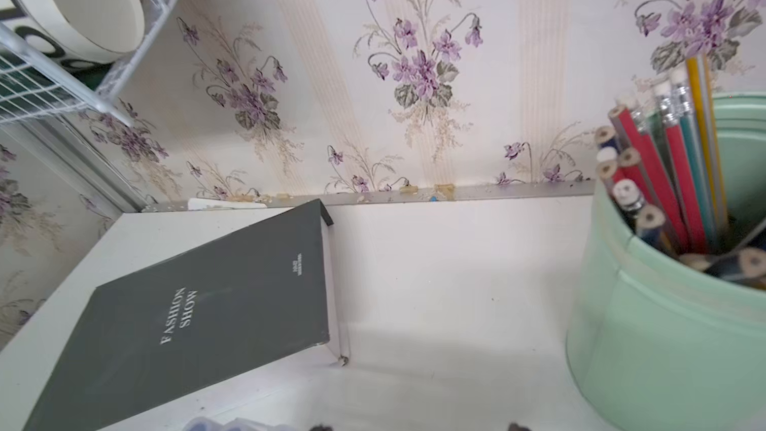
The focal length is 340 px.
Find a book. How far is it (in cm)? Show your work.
Pixel: (215, 325)
Opposite edges: (38, 398), (332, 279)
Apparent size = sqrt((332 - 38)^2 + (398 - 279)^2) = 317 px
Actual size ≈ 27.5 cm
Depth = focal length * actual size / apparent size = 340 * 27.5 / 317 = 29.5 cm
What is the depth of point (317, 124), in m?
0.41
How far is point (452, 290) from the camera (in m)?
0.31
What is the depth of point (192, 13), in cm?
34.6
